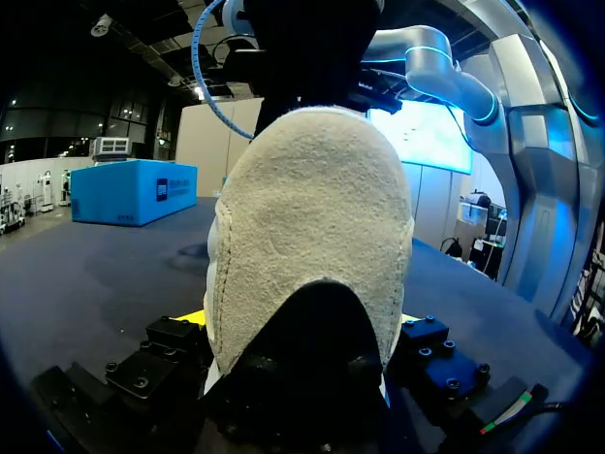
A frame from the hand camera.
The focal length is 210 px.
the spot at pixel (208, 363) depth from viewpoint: 0.2 feet.
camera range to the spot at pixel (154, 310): 0.4 feet.
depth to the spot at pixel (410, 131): 5.2 feet.
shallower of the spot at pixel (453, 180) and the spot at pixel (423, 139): The spot at pixel (423, 139).
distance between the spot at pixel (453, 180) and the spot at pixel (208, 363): 10.3 feet.
